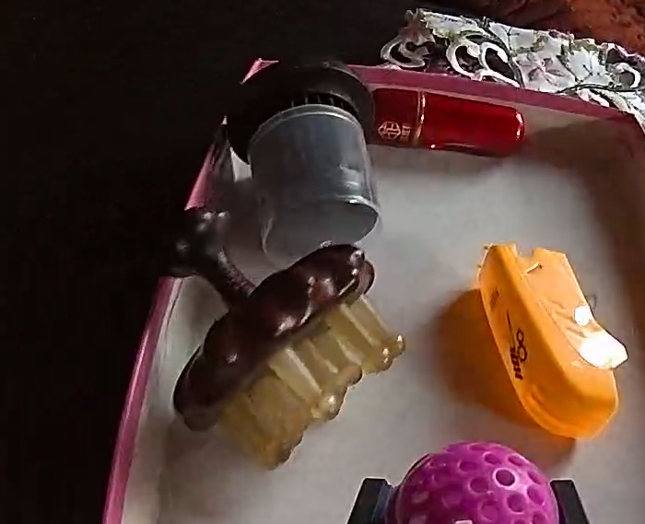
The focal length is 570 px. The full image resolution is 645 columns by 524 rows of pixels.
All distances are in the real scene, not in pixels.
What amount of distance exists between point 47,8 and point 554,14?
457 millimetres

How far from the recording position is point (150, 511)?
5.56 inches

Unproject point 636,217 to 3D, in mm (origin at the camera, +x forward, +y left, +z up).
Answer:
(223, -136, 23)

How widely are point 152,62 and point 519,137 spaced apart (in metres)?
0.214

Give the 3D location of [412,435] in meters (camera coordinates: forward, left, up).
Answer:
(0.163, -0.026, -0.052)

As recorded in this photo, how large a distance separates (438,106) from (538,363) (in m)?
0.131

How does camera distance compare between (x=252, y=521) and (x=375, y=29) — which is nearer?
(x=252, y=521)

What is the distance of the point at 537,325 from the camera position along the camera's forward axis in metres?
0.159

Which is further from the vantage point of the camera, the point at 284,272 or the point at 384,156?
the point at 384,156

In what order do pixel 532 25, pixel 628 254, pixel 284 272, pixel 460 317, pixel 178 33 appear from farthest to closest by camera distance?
pixel 532 25
pixel 178 33
pixel 628 254
pixel 460 317
pixel 284 272

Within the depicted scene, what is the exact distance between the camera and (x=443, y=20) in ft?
1.028

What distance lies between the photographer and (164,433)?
15.9 cm

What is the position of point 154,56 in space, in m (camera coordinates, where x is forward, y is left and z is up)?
(0.320, 0.107, 0.124)

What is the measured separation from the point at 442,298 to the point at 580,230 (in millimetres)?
77

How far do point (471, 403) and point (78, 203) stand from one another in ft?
0.600

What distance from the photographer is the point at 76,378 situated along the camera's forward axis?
0.178 m

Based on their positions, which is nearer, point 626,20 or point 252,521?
point 252,521

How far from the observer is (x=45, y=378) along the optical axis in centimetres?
17.8

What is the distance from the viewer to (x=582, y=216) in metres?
0.231

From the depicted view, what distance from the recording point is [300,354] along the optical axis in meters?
0.128

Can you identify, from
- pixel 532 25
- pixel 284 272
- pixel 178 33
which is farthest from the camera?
pixel 532 25

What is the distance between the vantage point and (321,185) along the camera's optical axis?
6.97 inches
